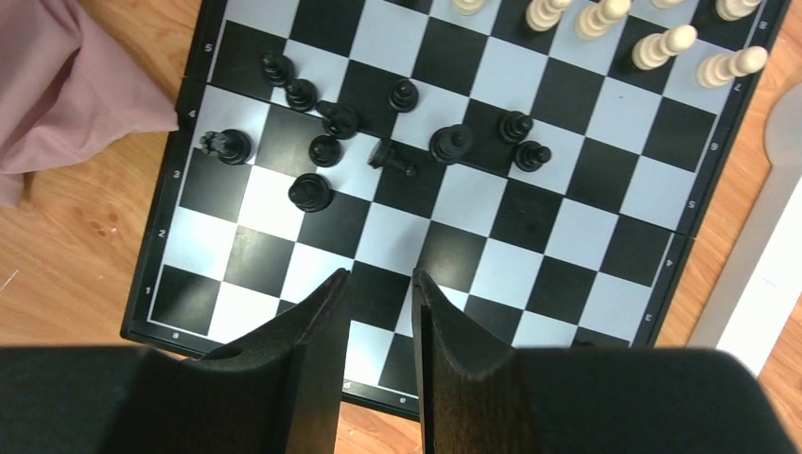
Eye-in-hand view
Operator: How far in the gripper's pointing direction does the pink cloth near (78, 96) lie beyond the fingertips?
Robot: 9.1 centimeters
Operator: If I wanted my jaws lined up with the board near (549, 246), how far would I slide sideways?
Robot: 8.7 centimeters to the right
Operator: Determine the left-right offset of the black pawn near (310, 193) from the fingertips.
Robot: 3.7 centimeters to the left
Operator: How much does the wrist need to advance for the fingertips to be even with the board?
Robot: 4.9 centimeters
Operator: Is the pink cloth located on the left relative to the gripper in this image? (Y/N)
Robot: Y
Operator: Robot self-check: advance 3 centimeters in gripper direction; still short of the black pawn near (310, 193)? (Y/N)
Robot: Y
